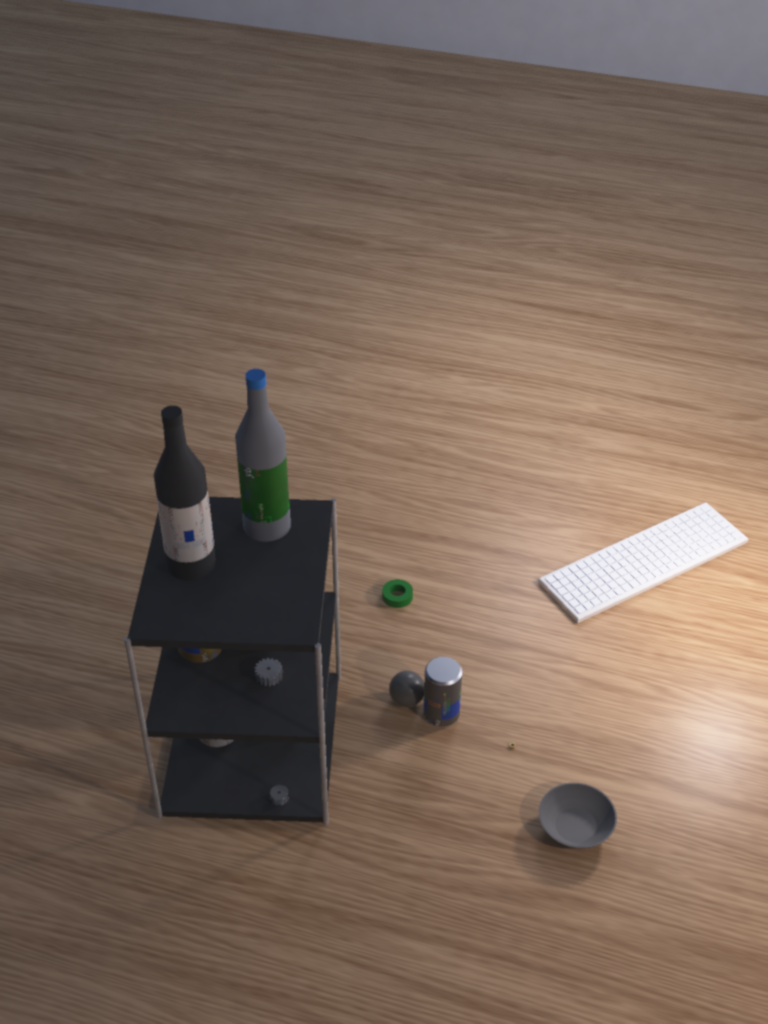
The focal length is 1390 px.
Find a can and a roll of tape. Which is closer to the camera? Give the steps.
Can: at (442, 691), depth ≈ 242.1 cm
Roll of tape: at (397, 600), depth ≈ 269.7 cm
Comparison: 242.1 < 269.7
Closer to the camera: can
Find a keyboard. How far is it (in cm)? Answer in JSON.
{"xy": [641, 562], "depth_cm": 277.8}
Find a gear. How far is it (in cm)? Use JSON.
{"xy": [279, 795], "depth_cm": 234.3}
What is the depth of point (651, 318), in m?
3.44
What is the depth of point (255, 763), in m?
2.41
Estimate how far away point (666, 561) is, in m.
2.78
